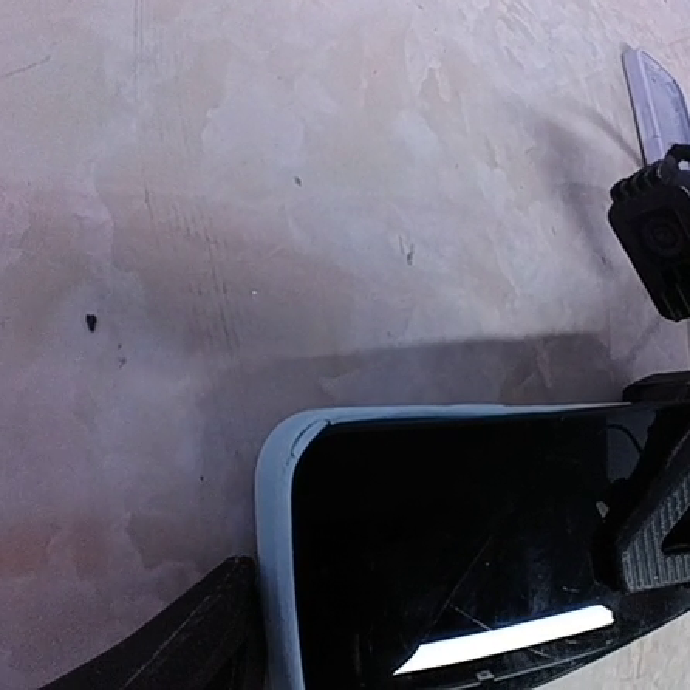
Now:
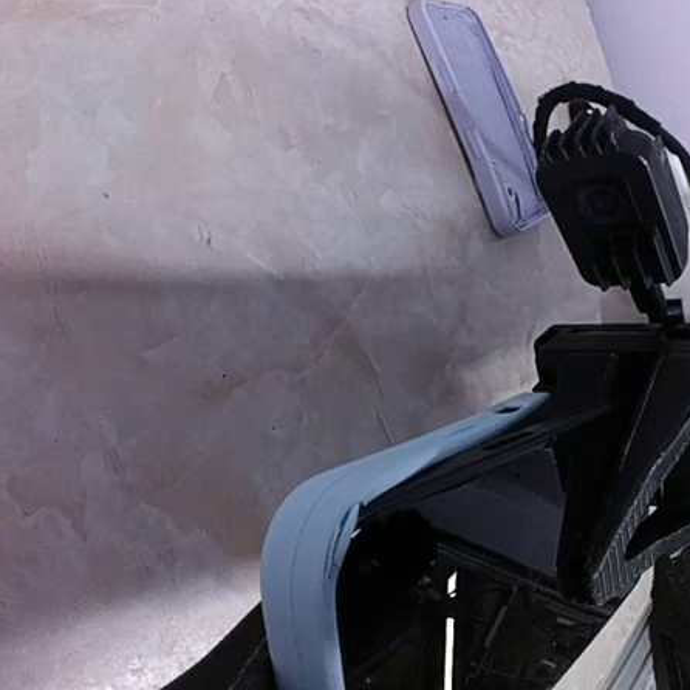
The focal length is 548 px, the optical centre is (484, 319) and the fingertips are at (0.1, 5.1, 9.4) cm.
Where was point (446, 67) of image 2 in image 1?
[650, 113]
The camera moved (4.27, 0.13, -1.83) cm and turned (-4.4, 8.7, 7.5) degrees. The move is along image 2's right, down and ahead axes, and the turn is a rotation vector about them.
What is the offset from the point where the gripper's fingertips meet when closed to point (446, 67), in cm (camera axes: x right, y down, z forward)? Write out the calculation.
In image 1: (650, 113)
Lens distortion: too large to triangulate
Estimated depth: about 27.7 cm
Right of the camera: about -2.1 cm
Down from the camera: about -13.8 cm
Offset = (right, down, depth) - fingertips = (-2.1, -13.8, 27.7) - (0.1, 5.1, 9.4) = (-2.2, -18.9, 18.3) cm
Between the fingers? no
